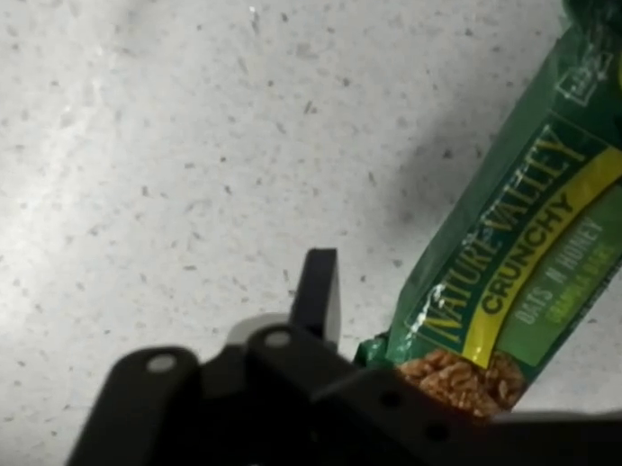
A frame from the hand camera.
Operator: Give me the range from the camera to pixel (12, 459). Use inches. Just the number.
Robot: 9.5
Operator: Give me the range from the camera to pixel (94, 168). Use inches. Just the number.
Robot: 7.3
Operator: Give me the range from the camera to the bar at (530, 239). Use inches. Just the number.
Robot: 5.8
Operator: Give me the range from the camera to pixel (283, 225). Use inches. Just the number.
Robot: 7.2
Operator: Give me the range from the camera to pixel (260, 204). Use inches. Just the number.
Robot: 7.2
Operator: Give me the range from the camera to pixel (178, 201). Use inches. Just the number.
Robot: 7.3
